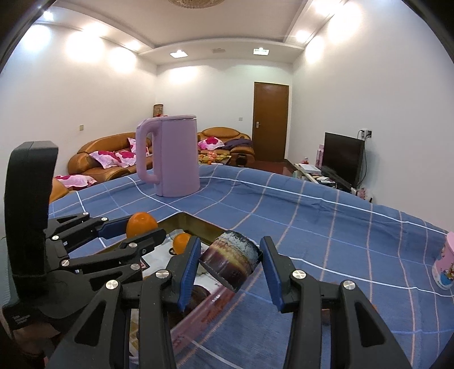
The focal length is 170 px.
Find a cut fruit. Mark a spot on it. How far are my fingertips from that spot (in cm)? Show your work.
Where the fingertips would meet: at (230, 243), depth ≈ 12.9 cm
Cut fruit: at (231, 260), depth ≈ 9.7 cm
Ahead = object depth - fingertip depth = 9.7 - 12.9 = -3.2 cm
Right of the fingertips ≈ 0.0 cm
Down from the fingertips ≈ 0.1 cm
Distance = sqrt(ahead^2 + right^2 + down^2) = sqrt((-3.2)^2 + 0.0^2 + 0.1^2) = 3.2 cm
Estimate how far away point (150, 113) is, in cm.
380.3
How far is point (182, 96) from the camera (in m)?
3.853
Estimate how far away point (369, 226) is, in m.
0.276
